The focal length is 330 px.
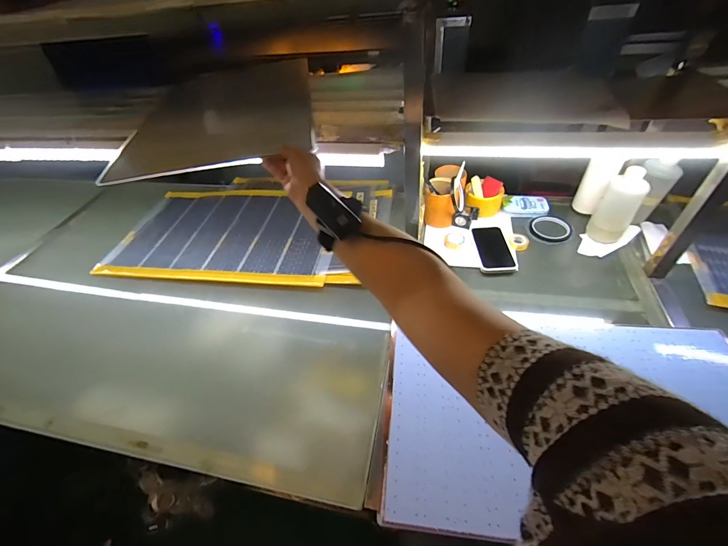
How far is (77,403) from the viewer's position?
0.634m

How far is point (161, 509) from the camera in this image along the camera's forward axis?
1.885 ft

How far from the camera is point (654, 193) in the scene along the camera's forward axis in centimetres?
72.0

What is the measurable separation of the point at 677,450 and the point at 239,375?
0.751 metres

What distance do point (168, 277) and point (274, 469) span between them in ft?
1.739

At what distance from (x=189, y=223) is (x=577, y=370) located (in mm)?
1010

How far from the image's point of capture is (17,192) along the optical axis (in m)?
1.419

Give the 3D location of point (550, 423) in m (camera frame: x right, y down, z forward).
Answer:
(0.119, 0.096, 0.212)

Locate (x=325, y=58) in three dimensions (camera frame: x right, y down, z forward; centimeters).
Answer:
(-21.1, -118.0, 182.2)

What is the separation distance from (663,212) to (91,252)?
5.689 ft

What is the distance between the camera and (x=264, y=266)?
2.618 ft

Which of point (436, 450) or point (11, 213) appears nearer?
point (436, 450)

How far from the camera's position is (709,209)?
2.625ft

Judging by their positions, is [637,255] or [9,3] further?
[9,3]

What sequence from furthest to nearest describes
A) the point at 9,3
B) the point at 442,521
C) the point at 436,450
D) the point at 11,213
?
the point at 11,213 > the point at 9,3 > the point at 436,450 > the point at 442,521

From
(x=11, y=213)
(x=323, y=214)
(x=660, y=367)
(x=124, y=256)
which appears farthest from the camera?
(x=11, y=213)

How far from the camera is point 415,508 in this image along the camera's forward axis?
1.485ft

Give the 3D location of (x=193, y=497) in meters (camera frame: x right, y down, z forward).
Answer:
(-0.306, 0.404, 0.597)

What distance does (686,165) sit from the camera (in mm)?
686

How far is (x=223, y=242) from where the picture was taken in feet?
2.886

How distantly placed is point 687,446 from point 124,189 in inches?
54.50

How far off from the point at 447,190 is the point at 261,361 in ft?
2.012

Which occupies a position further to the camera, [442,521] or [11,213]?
[11,213]
